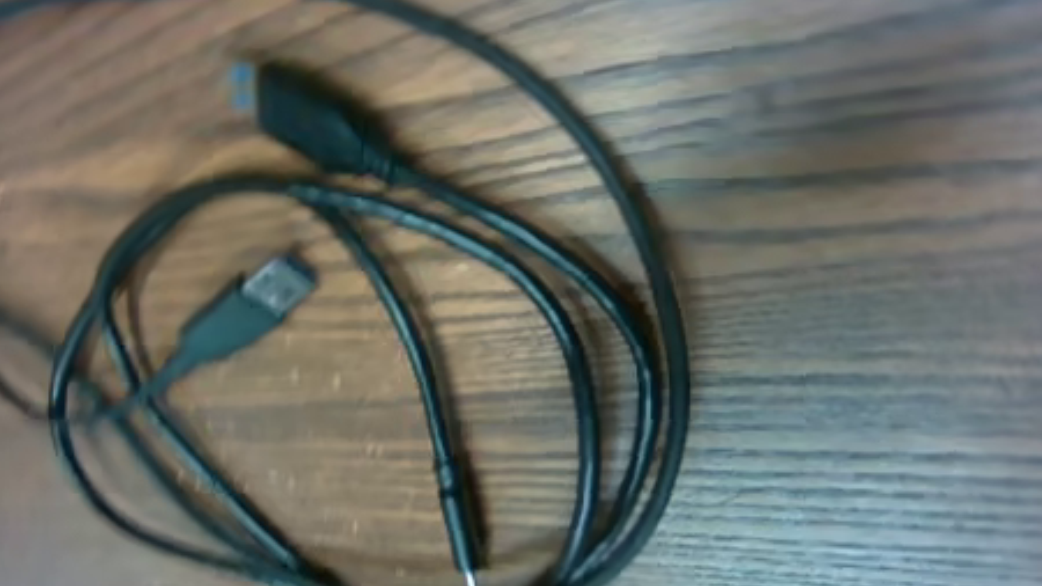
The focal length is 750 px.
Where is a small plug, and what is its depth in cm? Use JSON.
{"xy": [306, 112], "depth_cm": 15.3}
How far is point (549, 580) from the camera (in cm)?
18.6
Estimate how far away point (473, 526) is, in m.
0.187
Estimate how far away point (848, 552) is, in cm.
15.7
